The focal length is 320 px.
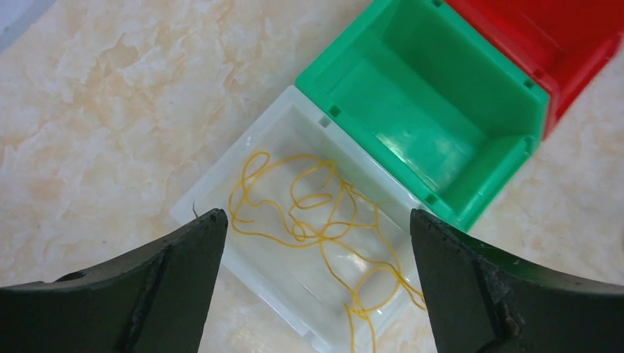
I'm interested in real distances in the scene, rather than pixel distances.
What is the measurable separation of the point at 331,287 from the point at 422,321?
3.53 inches

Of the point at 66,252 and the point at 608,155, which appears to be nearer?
the point at 66,252

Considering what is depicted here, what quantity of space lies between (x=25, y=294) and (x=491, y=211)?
32.8 cm

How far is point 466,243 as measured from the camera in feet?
0.325

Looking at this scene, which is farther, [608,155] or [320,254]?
[608,155]

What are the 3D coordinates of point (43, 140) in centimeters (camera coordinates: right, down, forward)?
(-24.7, -3.3, 28.4)

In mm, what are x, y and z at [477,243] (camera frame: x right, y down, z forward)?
(51, 21, 101)

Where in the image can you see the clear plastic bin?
[235,151]

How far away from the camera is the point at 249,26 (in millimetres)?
301

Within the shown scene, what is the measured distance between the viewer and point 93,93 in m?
0.289

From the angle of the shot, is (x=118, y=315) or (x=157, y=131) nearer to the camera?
(x=118, y=315)

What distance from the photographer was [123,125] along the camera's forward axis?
288 millimetres

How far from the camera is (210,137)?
0.955 ft

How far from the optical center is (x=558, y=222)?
30.1 cm

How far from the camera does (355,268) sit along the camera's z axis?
0.284m

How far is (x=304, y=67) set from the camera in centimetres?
30.1

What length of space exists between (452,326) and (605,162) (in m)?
0.321

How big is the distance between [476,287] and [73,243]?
0.323 m
